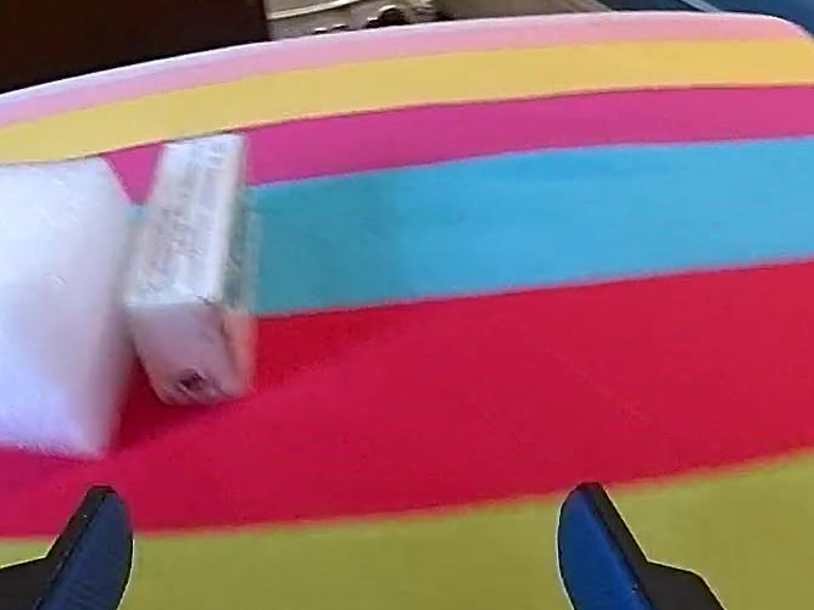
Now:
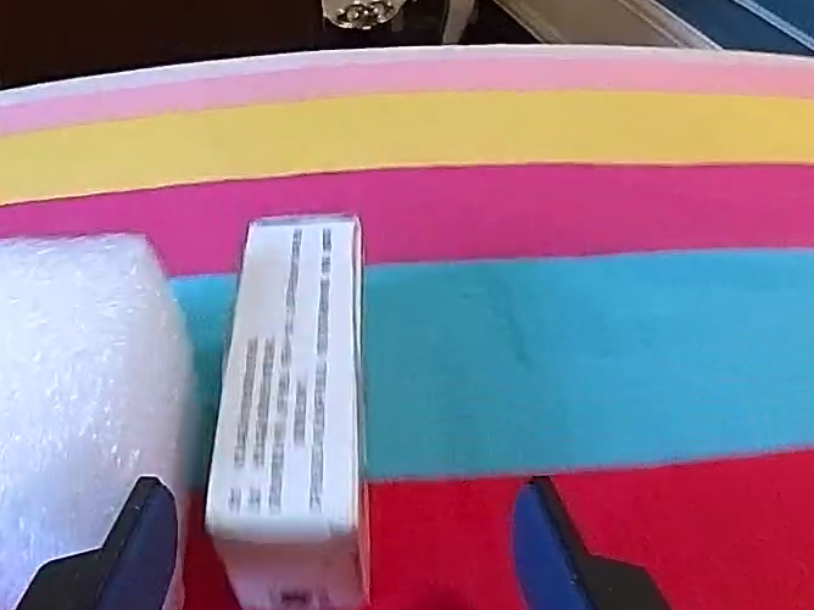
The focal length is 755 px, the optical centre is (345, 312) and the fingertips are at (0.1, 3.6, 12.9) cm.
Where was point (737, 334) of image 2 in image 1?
[564, 208]
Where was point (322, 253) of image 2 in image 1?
[214, 155]
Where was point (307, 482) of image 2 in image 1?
[189, 280]
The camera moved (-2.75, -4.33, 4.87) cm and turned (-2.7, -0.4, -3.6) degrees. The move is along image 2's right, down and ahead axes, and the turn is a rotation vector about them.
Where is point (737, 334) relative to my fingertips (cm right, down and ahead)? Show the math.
Same point in image 1: (564, 208)
Lens distortion: too large to triangulate
Depth by eye ≈ 17.2 cm
Right of the camera ≈ 9.9 cm
Down from the camera ≈ 0.5 cm
From the fingertips = (right, down, depth) - fingertips = (9.9, 0.5, 17.2) - (0.1, 3.6, 12.9) = (9.8, -3.1, 4.3) cm
Between the fingers? no
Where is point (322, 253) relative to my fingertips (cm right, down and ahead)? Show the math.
Same point in image 1: (214, 155)
Lens distortion: small
Corrected for the turn = (214, 155) rotated by (2.7, 0.4, 3.6) degrees = (229, 110)
Parallax in y = 110 - 253 = -143 px
Pixels from centre = 110 - 312 = -202 px
Depth = (focal length × move down - pixels from centre × move ahead) / parallax = (755 × (-4.33) - (-202) × 4.87) / (-143) = (-3269.15 - (-983.74)) / (-143) = -2285.41 / (-143) = 16.0 cm
Right of the camera = (x - centre x) × depth / focal length = (322 - 345) × 16.0 / 755 = -0.5 cm
Down from the camera = (y - centre y) × depth / focal length = (253 - 312) × 16.0 / 755 = -1.3 cm
From the fingertips = (right, down, depth) - fingertips = (-0.5, -1.3, 16.0) - (0.1, 3.6, 12.9) = (-0.6, -4.9, 3.1) cm
Between the fingers? no
